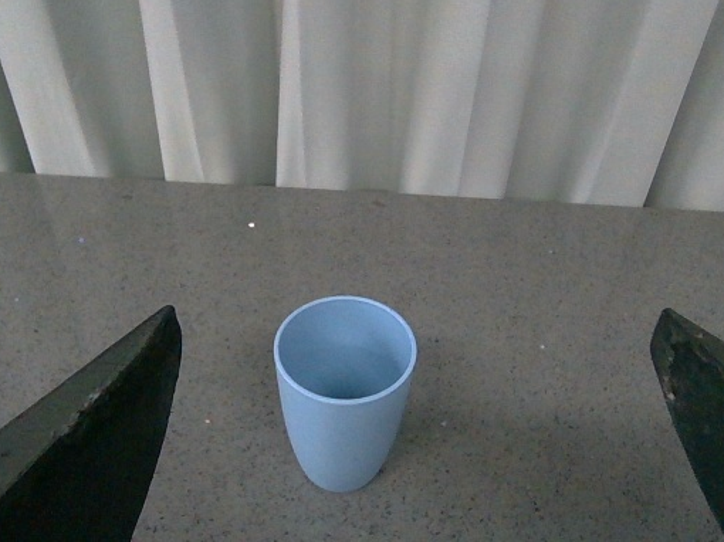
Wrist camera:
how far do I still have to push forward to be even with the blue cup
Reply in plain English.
For the fingertips to be even with the blue cup, the arm must advance 19.6 centimetres.
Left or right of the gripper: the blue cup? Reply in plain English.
Aligning the TCP with the blue cup requires a shift to the left.
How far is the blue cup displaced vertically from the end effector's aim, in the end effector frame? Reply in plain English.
In end-effector coordinates, the vertical delta from the gripper's pointing axis to the blue cup is 19.5 centimetres down.
